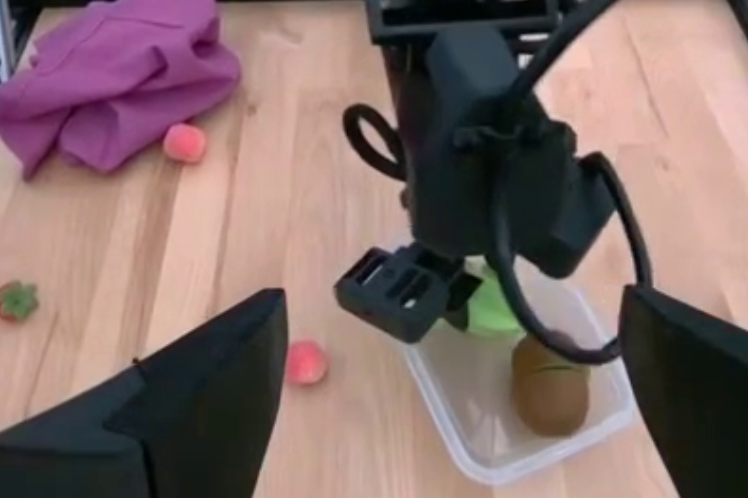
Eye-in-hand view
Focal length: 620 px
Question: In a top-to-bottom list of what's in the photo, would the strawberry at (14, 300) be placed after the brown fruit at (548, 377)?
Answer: No

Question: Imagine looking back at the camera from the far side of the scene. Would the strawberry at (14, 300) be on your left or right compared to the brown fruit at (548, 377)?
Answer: Right

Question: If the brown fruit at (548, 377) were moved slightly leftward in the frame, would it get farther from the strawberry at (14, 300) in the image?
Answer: No

